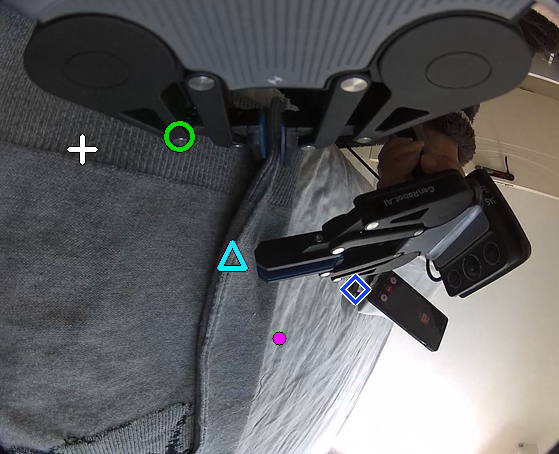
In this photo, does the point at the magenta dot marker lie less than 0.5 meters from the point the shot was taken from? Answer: Yes
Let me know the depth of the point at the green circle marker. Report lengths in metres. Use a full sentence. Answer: Relative to the camera, the point at the green circle marker sits at a depth of 0.086 meters.
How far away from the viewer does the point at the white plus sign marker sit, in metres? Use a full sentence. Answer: In this image, the depth of the point at the white plus sign marker is roughly 0.082 meters.
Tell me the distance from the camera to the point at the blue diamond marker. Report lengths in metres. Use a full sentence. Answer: The estimated depth of the point at the blue diamond marker from the camera is 0.433 meters.
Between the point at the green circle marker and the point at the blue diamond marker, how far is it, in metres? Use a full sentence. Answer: The point at the green circle marker lies at a distance from the point at the blue diamond marker of about 0.415 meters.
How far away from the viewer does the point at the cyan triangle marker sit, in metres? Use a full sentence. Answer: The camera depth at the point at the cyan triangle marker is 0.156 meters.
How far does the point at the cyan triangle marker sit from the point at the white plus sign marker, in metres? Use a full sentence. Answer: The estimated distance from the point at the cyan triangle marker to the point at the white plus sign marker is 0.104 meters.
